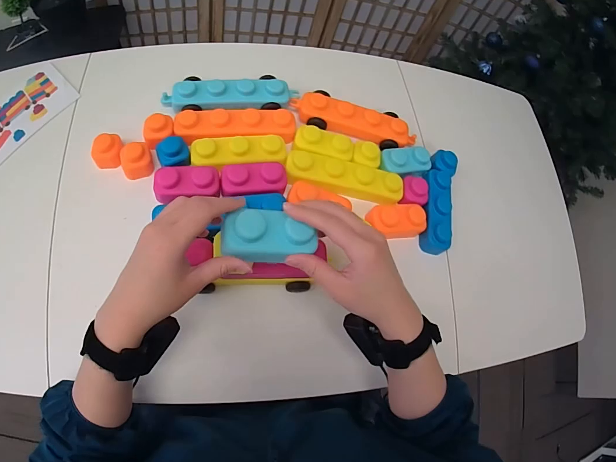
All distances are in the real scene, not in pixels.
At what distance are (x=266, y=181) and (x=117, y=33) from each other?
36.34 inches

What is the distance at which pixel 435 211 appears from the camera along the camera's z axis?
1.721 feet

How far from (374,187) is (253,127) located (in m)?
0.191

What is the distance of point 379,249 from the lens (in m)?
0.317

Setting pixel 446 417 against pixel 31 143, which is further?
pixel 31 143

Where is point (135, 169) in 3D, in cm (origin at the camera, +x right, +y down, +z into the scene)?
(-22.9, -8.8, 44.1)

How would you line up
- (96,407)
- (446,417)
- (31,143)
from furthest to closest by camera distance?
(31,143) → (446,417) → (96,407)

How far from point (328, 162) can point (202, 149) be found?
0.175 m

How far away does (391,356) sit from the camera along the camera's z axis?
34.8 centimetres

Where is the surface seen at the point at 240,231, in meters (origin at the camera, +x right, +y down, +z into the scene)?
(-0.058, 0.000, 0.310)

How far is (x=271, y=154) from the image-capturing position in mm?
488

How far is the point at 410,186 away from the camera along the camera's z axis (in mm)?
529

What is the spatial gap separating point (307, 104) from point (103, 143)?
0.306 metres

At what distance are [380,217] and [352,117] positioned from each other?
0.167 meters

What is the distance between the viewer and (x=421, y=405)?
0.344m

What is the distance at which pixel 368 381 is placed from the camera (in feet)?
1.494

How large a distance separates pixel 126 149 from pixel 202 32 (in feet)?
2.973

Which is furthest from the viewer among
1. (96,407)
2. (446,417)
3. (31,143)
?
(31,143)

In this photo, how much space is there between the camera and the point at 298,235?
0.329 m

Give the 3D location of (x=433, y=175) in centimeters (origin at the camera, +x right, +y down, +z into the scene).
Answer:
(20.1, -8.9, 54.5)

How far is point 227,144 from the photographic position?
47.1 centimetres
